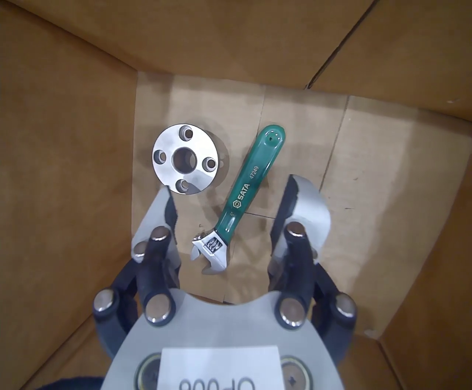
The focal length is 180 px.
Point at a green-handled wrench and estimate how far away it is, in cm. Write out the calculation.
Location: (214, 243)
Endpoints: (207, 259), (268, 126)
Apparent size = √((268 − 207)² + (259 − 126)²) = 146 px
Actual size ≈ 13.3 cm
Distance = focal length × actual size ÷ apparent size = 180 × 13.3 ÷ 146 = 16.4 cm
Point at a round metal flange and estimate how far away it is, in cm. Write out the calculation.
Location: (186, 161)
Endpoints: (185, 123), (185, 194)
Apparent size = 194 − 123 = 71 px
Actual size ≈ 5.5 cm
Distance = focal length × actual size ÷ apparent size = 180 × 5.5 ÷ 71 = 13.9 cm
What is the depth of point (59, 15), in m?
0.075
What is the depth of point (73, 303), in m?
0.138
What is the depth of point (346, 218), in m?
0.151
